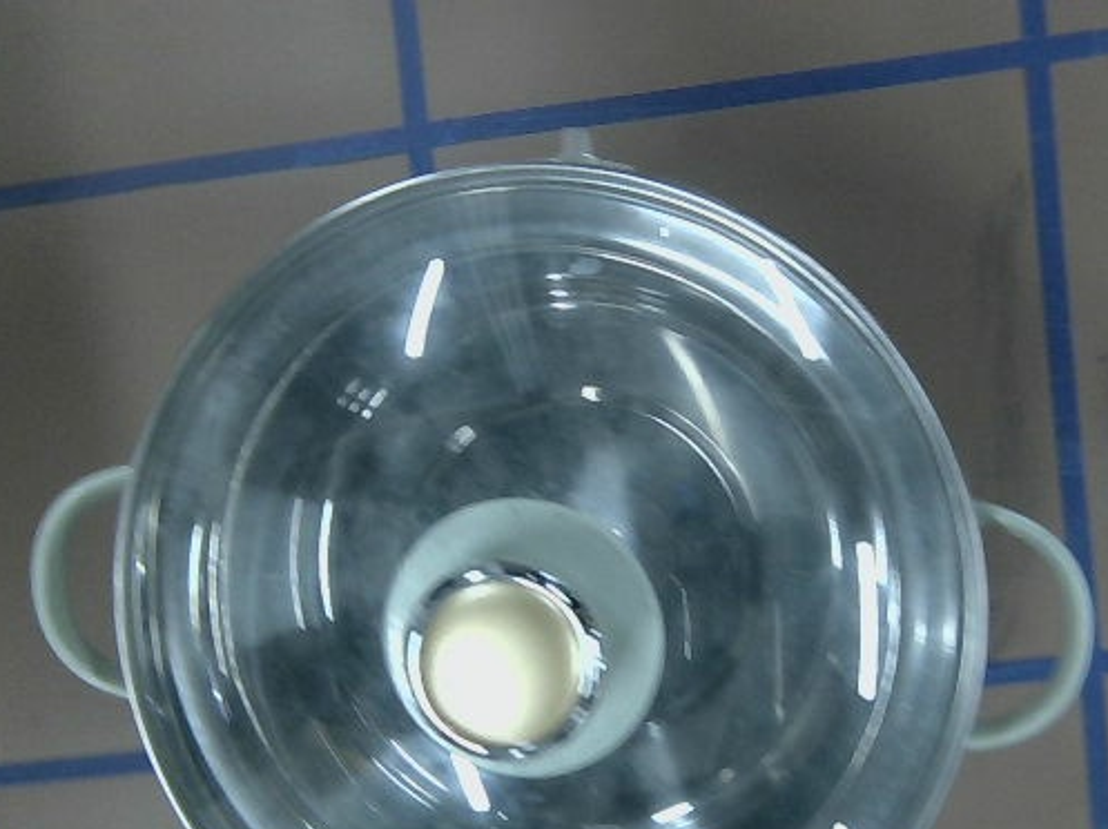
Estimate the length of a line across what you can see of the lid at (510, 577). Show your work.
Physical span: about 25.5 cm
Edge pixels: (158, 414), (949, 781)
Span in the image = sqrt((949 - 158)^2 + (781 - 414)^2) = 872 px
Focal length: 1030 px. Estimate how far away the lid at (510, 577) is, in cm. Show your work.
Distance = focal length * physical span / span in the image = 1030 * 25.5 / 872 = 30.1 cm
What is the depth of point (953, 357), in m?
0.417
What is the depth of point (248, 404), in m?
0.315
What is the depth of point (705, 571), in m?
0.352
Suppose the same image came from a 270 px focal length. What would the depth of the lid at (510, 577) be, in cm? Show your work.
Distance = focal length * physical span / span in the image = 270 * 25.5 / 872 = 7.9 cm
